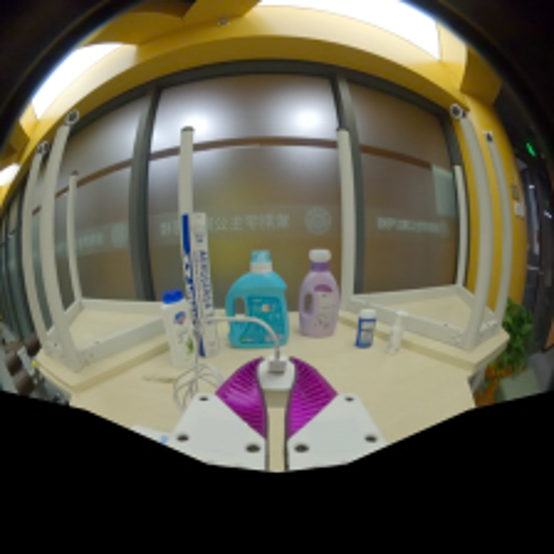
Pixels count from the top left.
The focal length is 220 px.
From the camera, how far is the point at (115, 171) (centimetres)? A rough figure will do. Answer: 77 centimetres.
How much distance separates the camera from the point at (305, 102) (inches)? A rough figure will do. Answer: 31 inches.
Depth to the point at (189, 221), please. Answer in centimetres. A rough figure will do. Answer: 48 centimetres.
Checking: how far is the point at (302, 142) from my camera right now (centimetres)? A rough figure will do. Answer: 84 centimetres.
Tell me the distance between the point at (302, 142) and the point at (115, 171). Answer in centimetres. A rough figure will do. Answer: 96 centimetres.
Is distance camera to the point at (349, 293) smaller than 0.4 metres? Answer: Nope.
